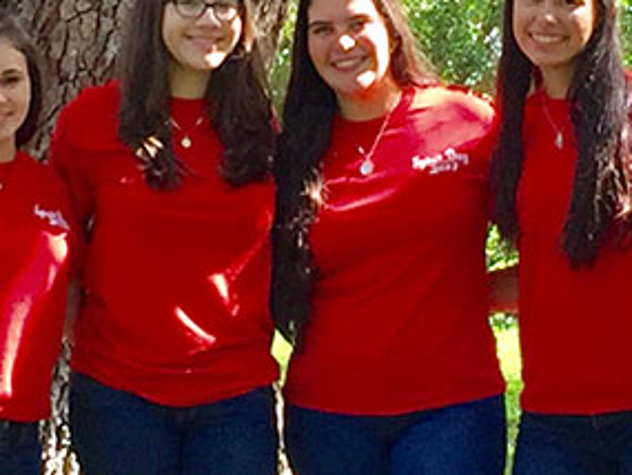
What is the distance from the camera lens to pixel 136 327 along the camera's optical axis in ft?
13.9

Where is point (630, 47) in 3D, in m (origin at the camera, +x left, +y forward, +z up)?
(-2.38, 13.63, 1.44)

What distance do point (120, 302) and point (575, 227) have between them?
109 centimetres

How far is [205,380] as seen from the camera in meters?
4.24

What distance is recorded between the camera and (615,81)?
13.9 feet

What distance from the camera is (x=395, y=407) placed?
167 inches

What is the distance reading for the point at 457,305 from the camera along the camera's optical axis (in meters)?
4.30

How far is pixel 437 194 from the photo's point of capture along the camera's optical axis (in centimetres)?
430

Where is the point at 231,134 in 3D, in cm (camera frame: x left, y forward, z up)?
(21, 435, 25)

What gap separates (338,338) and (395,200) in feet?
1.17

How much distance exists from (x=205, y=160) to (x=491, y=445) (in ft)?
3.18

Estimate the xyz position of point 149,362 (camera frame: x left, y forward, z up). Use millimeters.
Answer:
(394, 4230, -297)

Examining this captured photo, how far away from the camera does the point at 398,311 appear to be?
4.25m

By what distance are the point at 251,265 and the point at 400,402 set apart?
486 millimetres

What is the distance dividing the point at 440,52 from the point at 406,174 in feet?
29.9

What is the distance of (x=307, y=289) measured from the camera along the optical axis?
14.2 ft

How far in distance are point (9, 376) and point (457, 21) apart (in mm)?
9551

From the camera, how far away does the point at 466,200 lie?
4.33 metres
